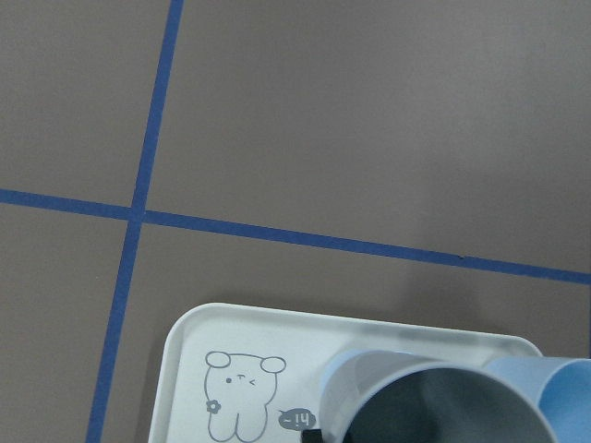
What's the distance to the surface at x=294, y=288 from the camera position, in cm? The depth is 33.5cm.
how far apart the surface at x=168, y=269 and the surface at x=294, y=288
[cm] 9.6cm or so.
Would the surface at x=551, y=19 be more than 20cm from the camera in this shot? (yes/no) yes
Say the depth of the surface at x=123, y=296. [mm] Around 311mm.
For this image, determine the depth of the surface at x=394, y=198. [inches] It's about 14.2in away.
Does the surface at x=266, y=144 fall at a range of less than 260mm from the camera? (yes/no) no
